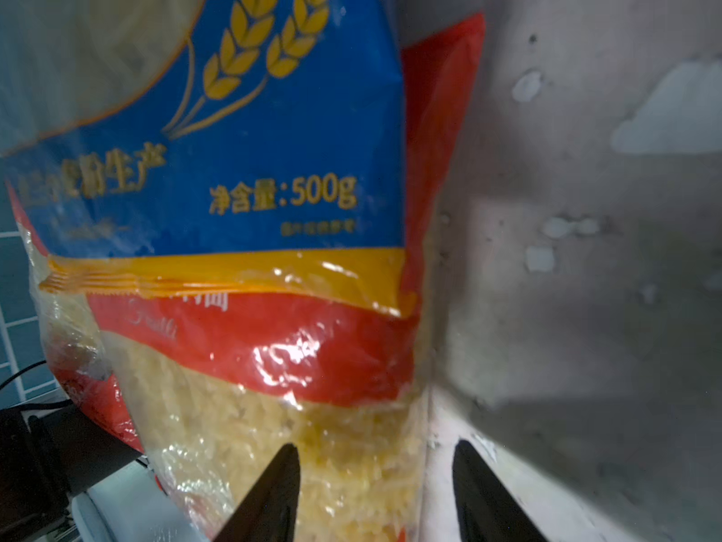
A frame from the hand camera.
(1) How far is the spot at column 637, row 151 to the spot at column 682, row 226?
A) 0.058m
B) 0.104m
C) 0.018m
D) 0.032m
Solution: C
(2) How much distance lies between the spot at column 188, row 403 and the spot at column 635, row 323, point to point?
A) 0.438m
B) 0.144m
C) 0.251m
Solution: B
(3) distance camera the spot at column 188, row 403
A) 0.042m
B) 0.116m
C) 0.070m
D) 0.193m
Solution: B
(4) What depth does the camera see the spot at column 635, row 323 at?
A) 0.123m
B) 0.042m
C) 0.072m
D) 0.025m
Solution: C
(5) How far does the camera sit from the spot at column 682, row 226?
A) 0.110m
B) 0.065m
Solution: B
(6) I'd like the distance from the camera to the spot at column 684, row 43.
A) 0.060m
B) 0.036m
C) 0.021m
D) 0.013m
Solution: A
(7) What's the distance between the spot at column 718, row 294 and the spot at column 684, row 43?
A) 0.049m
B) 0.228m
C) 0.106m
D) 0.493m
Solution: A
(8) Is the separation between the spot at column 532, row 297 and the camera under 0.14m?
A) Yes
B) No
Solution: A
